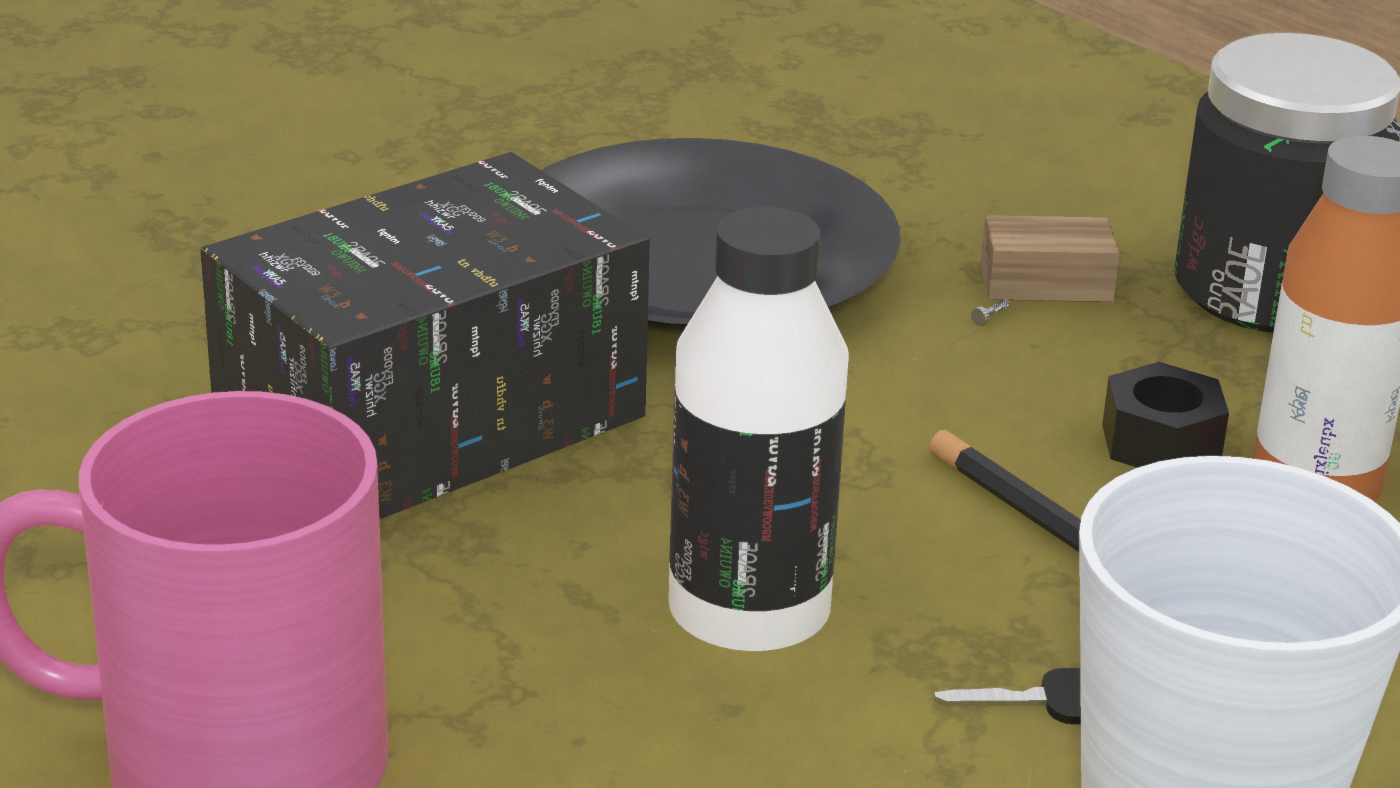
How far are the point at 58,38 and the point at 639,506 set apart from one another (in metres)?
0.455

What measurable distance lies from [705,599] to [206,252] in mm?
207

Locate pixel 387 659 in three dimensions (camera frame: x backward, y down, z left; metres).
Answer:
(-0.793, 0.081, 0.095)

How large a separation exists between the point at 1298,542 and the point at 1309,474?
0.019m

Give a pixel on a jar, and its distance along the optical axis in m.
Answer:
[1269, 161], 0.942 m

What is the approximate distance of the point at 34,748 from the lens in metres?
0.751

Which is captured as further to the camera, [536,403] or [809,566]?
[536,403]

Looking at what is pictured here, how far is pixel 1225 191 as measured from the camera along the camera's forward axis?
0.959 m

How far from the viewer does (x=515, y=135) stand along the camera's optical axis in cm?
110.7

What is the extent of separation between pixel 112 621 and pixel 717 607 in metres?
0.192

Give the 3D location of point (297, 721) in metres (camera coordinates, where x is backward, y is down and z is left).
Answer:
(-0.701, 0.088, 0.108)

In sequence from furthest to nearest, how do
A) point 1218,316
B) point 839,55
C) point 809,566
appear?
point 839,55
point 1218,316
point 809,566

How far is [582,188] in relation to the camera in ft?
3.408

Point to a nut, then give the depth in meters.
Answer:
(1163, 415), 0.889 meters

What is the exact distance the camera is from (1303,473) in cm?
68.7

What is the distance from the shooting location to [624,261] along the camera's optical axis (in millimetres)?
876

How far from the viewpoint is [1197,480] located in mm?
692

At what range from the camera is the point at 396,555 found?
84.0 cm

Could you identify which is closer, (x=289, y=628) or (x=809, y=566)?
(x=289, y=628)
